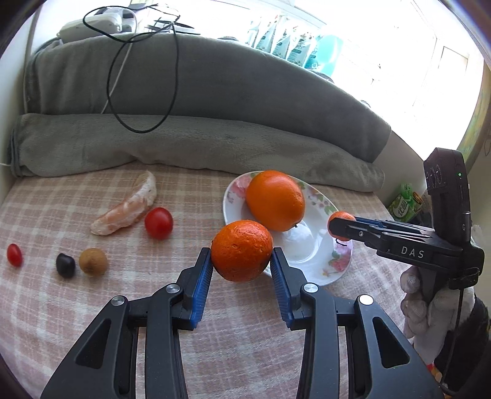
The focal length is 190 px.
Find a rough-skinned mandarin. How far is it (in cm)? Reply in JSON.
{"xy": [241, 250], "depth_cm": 10.0}
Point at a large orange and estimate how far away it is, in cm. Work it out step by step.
Location: (275, 200)
Opposite edges: (255, 176), (296, 224)
Size in pixels = √((296 - 255)² + (224 - 176)²) = 63 px
Actual size ≈ 7.3 cm
Distance = focal length × actual size / size in pixels = 190 × 7.3 / 63 = 22.0 cm
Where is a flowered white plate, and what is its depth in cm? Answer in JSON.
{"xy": [334, 261], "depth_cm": 20.2}
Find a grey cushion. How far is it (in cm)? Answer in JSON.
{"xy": [199, 77], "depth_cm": 22.6}
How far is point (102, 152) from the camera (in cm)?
20.9
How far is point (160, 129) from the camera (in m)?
0.23
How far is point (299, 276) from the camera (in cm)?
9.0
